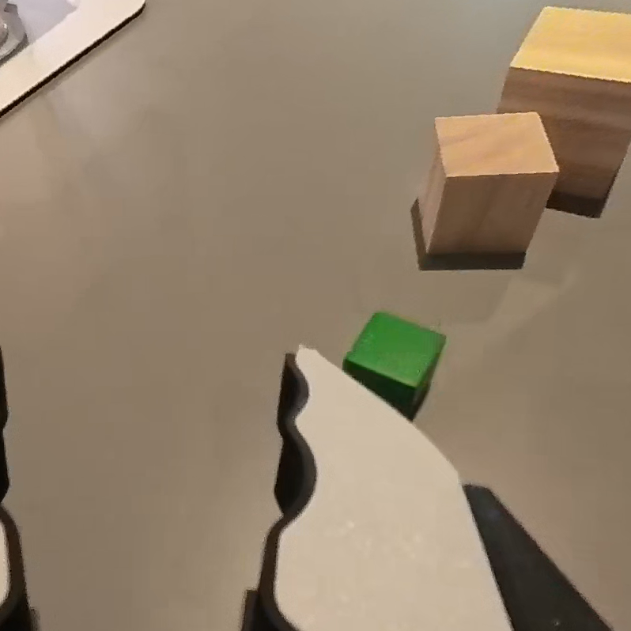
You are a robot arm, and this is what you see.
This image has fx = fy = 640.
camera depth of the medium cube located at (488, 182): 10.6 inches
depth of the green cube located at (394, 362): 8.8 inches
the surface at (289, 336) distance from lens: 10.3 inches
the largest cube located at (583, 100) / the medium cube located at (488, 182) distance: 2.1 inches
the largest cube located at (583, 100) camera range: 11.6 inches
